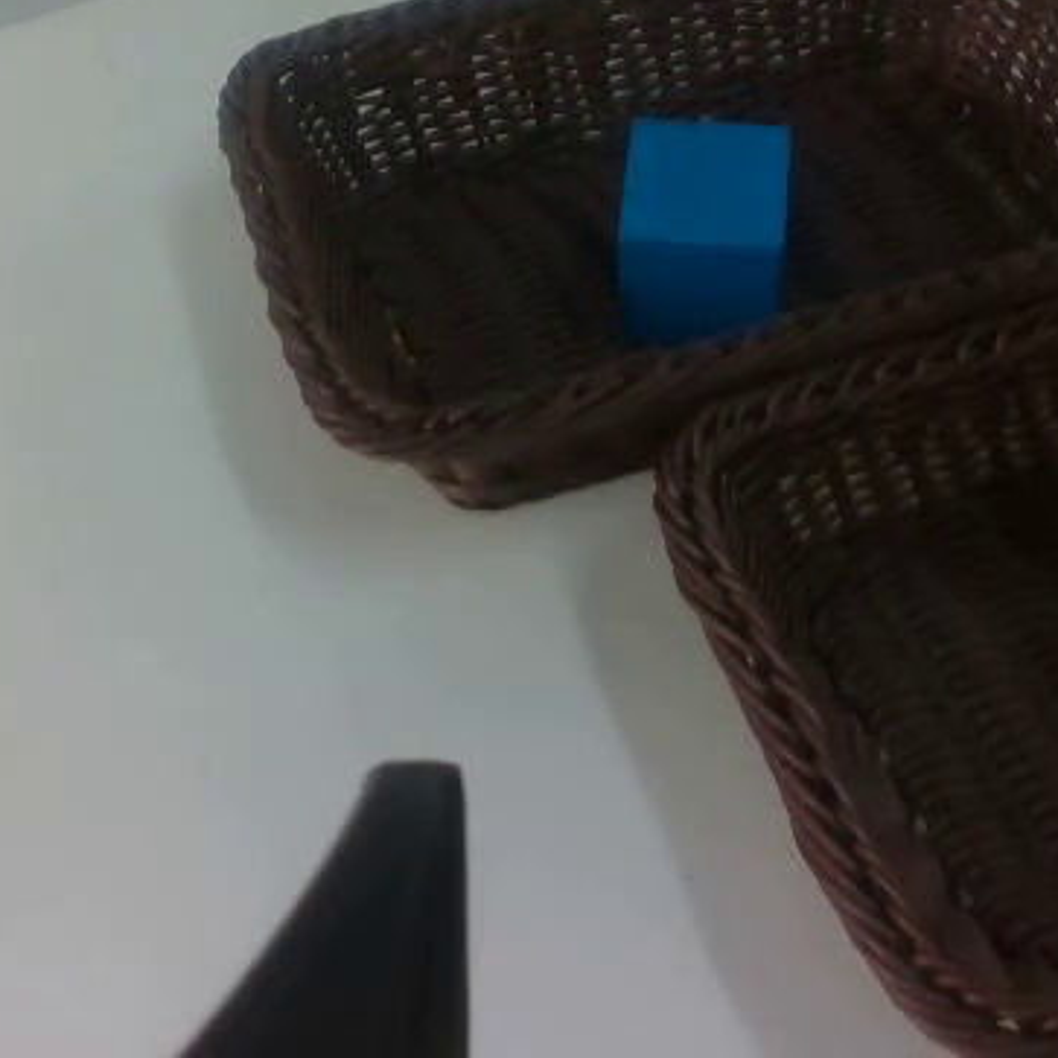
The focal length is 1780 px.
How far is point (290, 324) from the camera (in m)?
0.51
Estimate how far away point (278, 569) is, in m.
0.54
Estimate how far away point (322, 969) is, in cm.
10.5
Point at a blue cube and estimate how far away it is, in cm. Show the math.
Location: (706, 182)
Edges: (619, 229), (785, 237)
Size in pixels = √((785 - 619)² + (237 - 229)²) = 166 px
Physical size ≈ 4.9 cm
Depth = focal length × physical size / size in pixels = 1780 × 4.9 / 166 = 52.5 cm
